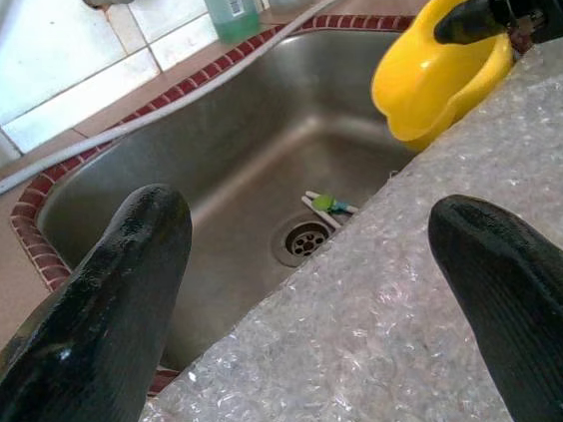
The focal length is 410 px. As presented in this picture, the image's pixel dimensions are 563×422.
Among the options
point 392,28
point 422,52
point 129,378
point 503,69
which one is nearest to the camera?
point 129,378

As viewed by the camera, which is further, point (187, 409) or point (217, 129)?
point (217, 129)

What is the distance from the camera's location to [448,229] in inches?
3.83

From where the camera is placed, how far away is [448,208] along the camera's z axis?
10.0 cm

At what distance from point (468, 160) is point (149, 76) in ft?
1.428

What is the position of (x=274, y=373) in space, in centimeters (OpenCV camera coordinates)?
(-0.3, 6.2, 15.6)

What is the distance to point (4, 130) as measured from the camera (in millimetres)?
433

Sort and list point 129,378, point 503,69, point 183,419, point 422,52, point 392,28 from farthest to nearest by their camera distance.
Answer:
point 392,28
point 422,52
point 503,69
point 183,419
point 129,378

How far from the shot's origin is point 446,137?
0.230m

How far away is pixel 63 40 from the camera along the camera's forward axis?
1.453ft

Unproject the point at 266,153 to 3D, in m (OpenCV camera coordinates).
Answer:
(-0.021, -0.081, 0.564)

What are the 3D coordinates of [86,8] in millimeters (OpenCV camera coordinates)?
(-218, -226, 448)

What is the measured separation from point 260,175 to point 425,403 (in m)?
0.442

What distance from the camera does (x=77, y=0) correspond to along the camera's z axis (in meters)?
0.439

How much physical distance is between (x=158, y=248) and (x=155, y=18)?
0.508m

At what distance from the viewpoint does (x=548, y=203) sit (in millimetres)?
176

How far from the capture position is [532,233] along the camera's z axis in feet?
0.253

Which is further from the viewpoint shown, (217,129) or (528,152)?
(217,129)

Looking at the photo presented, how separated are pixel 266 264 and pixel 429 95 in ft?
0.799

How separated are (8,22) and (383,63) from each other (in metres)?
0.374

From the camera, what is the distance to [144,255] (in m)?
0.075

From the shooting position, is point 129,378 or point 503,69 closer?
point 129,378

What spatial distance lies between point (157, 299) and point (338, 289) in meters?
0.107
